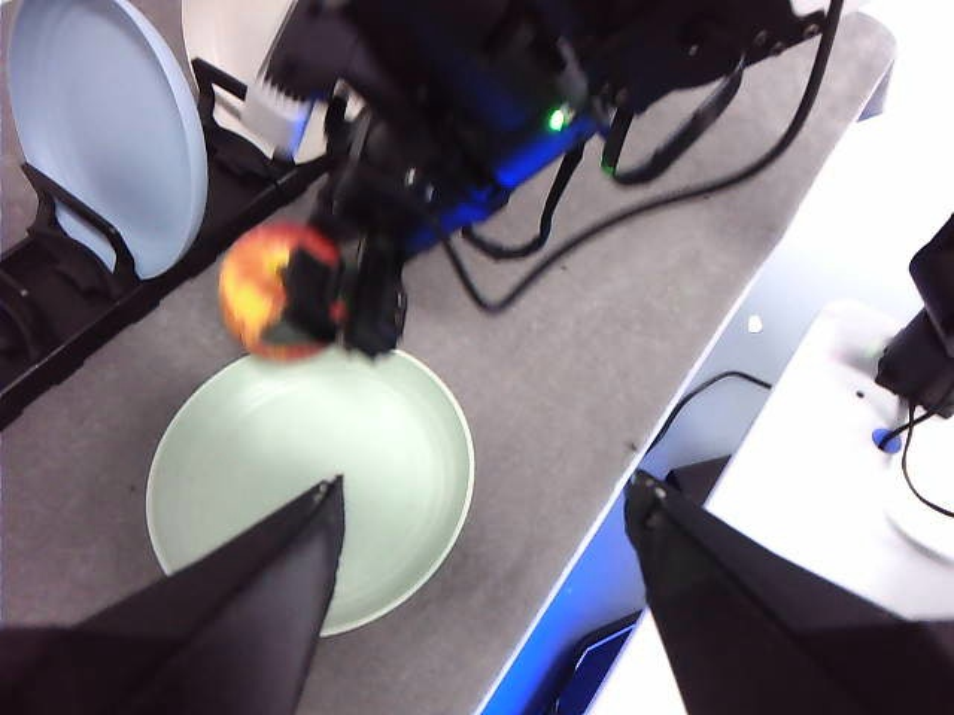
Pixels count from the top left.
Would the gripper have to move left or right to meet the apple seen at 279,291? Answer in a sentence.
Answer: Compared with the jaws, the apple seen at 279,291 is off to the left.
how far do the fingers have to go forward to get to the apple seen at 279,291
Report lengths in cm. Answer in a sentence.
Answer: The axial distance from the jaws to the apple seen at 279,291 is 23.5 centimetres.
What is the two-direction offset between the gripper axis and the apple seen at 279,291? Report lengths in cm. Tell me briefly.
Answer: Shift 11.1 centimetres left and 2.1 centimetres down.
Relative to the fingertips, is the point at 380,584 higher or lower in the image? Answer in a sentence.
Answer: In the image, the point at 380,584 appears lower than the fingertips.
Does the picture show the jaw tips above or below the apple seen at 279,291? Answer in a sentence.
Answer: In the picture, the jaw tips are below the apple seen at 279,291.
